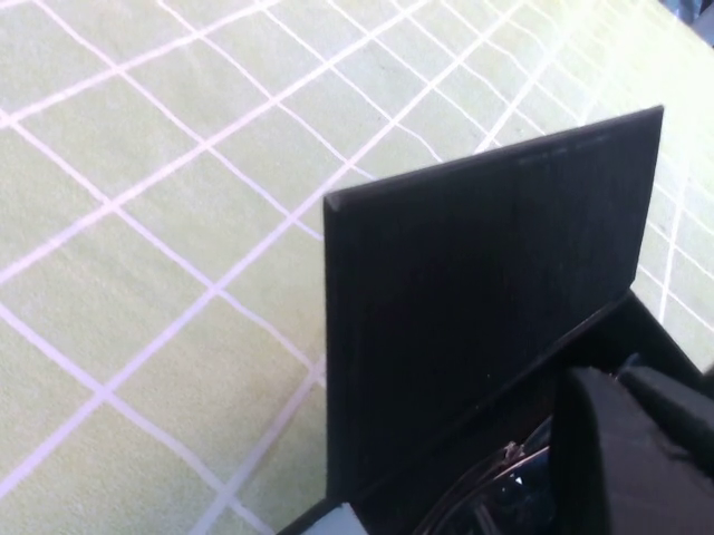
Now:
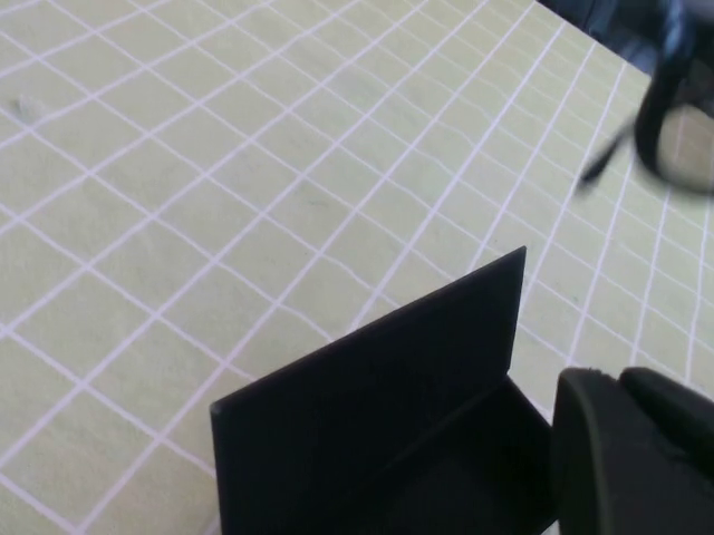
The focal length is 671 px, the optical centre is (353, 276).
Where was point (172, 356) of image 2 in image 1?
[227, 196]
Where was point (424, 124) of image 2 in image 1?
[493, 20]
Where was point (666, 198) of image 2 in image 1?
out of view
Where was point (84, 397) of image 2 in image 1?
[114, 221]
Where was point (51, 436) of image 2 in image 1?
[69, 261]
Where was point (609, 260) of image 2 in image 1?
[689, 196]
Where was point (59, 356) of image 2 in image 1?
[81, 165]
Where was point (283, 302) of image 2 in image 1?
[357, 165]
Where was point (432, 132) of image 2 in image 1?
[502, 30]
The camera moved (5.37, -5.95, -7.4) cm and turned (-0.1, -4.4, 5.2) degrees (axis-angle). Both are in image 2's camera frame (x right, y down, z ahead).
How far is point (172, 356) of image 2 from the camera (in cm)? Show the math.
Same point in image 1: (227, 196)
Lens distortion: small
With the camera's turn undone = (227, 196) rotated by (0.1, 4.4, -5.2) degrees = (273, 205)
Parallax in y = 205 - 356 = -151 px
Pixels from centre = 205 - 276 = -71 px
Depth = (focal length · move down - pixels from centre · move ahead) / parallax = (671 · (-5.95) - (-71) · (-7.4)) / (-151) = (-3992.45 - 525.4) / (-151) = -4517.85 / (-151) = 29.9 cm
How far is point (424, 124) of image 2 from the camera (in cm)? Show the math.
Same point in image 1: (493, 20)
Lens distortion: small
With the camera's turn undone = (493, 20) rotated by (0.1, 4.4, -5.2) degrees = (523, 0)
Parallax in y = 0 - 124 = -124 px
Pixels from centre = 0 - 276 = -276 px
Depth = (focal length · move down - pixels from centre · move ahead) / parallax = (671 · (-5.95) - (-276) · (-7.4)) / (-124) = (-3992.45 - 2042.4) / (-124) = -6034.85 / (-124) = 48.7 cm
